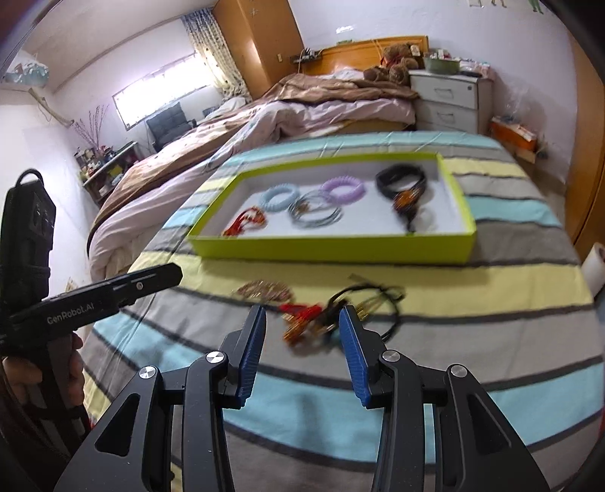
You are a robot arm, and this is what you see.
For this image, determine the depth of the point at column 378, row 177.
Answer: That's 24.7 centimeters.
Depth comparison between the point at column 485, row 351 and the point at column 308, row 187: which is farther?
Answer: The farther one is the point at column 308, row 187.
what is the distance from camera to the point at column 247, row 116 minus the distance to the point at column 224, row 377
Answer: About 128.7 centimeters further away.
